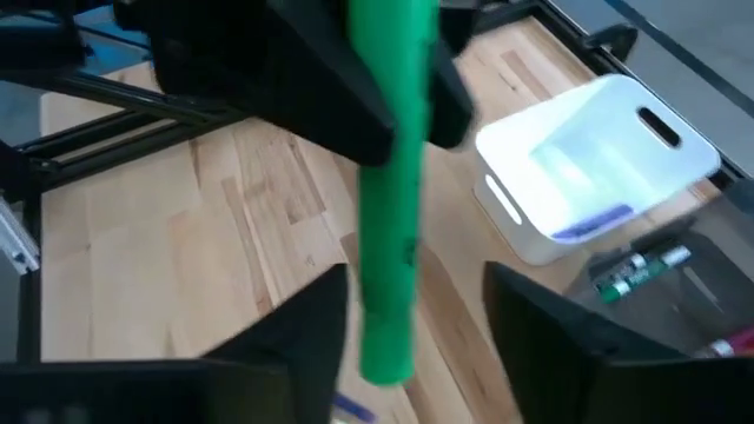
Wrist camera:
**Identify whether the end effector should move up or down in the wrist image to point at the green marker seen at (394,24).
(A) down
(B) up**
B

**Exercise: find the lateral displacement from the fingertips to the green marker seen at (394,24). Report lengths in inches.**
0.3 inches to the left.

